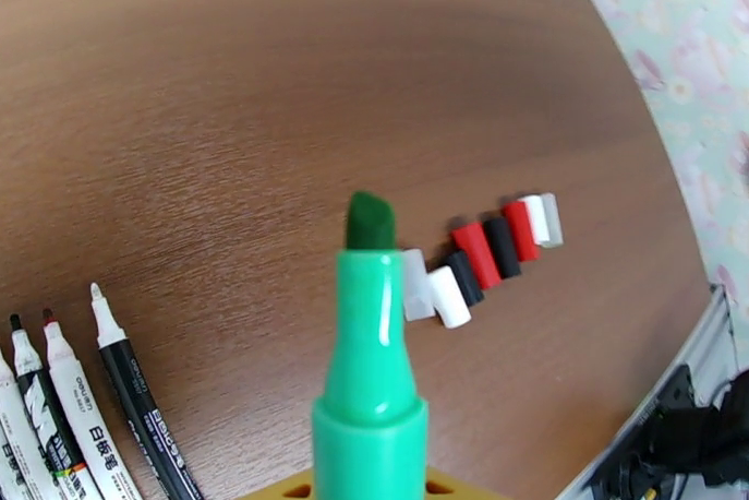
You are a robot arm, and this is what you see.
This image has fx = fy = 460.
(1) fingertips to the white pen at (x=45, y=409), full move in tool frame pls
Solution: In the end effector's frame, the offset from the fingertips to the white pen at (x=45, y=409) is 0.133 meters left, 0.035 meters down and 0.036 meters forward.
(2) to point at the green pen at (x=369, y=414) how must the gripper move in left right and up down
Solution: 0.003 meters left and 0.046 meters up, then it's aligned.
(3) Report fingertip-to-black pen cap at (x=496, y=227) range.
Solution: 0.207 meters away.
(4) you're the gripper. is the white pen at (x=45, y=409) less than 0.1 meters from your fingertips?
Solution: No.
